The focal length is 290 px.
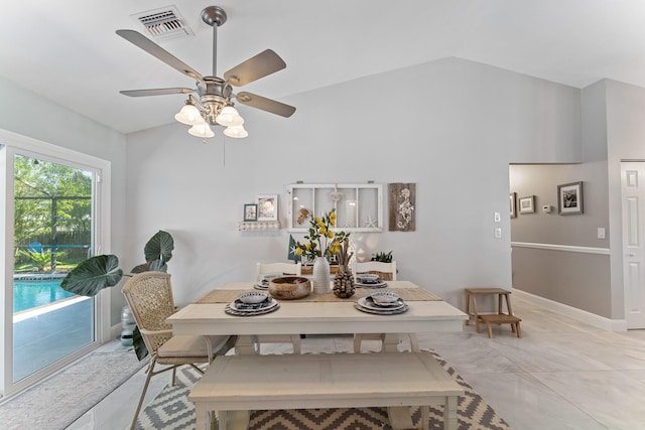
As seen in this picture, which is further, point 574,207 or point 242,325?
point 574,207

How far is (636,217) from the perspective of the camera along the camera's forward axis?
11.2 ft

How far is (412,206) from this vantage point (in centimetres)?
362

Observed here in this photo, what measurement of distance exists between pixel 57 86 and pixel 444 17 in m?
3.48

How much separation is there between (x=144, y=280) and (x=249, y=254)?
5.11ft

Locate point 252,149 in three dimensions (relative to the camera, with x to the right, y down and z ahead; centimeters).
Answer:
(-87, -82, 361)

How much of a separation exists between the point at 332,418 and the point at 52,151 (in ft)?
10.4

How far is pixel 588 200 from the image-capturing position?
11.8 ft

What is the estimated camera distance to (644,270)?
3.37 metres

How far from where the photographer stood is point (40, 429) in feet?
5.98

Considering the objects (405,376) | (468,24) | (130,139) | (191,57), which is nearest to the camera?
(405,376)

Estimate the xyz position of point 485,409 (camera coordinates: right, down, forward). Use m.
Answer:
(1.10, 1.32, 1.96)

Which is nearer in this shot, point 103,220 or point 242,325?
point 242,325

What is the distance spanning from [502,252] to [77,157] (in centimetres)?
484

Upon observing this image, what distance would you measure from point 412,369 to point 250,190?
8.90 feet

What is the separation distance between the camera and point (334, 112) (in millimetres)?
3641

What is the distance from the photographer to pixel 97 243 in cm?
314

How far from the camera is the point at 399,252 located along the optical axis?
362cm

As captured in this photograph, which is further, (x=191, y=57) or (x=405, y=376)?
(x=191, y=57)

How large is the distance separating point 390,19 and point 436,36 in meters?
0.78

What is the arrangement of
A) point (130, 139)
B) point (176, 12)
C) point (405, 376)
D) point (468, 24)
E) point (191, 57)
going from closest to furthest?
point (405, 376) → point (176, 12) → point (191, 57) → point (468, 24) → point (130, 139)

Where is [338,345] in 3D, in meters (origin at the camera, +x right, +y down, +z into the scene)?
(0.16, 1.35, 2.98)

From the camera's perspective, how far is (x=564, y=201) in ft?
12.9
